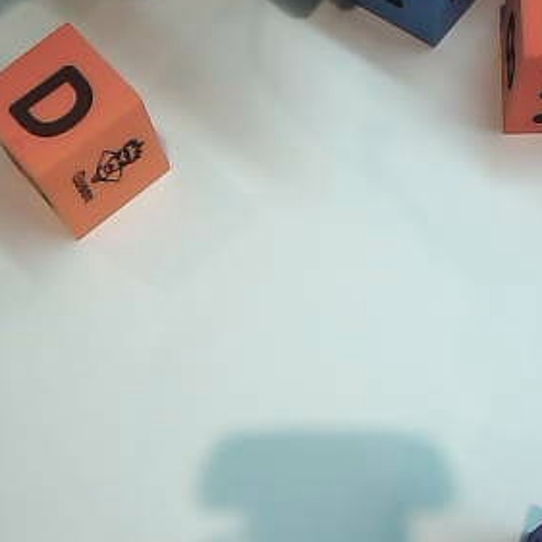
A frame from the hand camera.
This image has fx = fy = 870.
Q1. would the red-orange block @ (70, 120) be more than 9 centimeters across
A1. no

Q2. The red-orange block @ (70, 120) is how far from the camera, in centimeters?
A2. about 33.3 centimeters

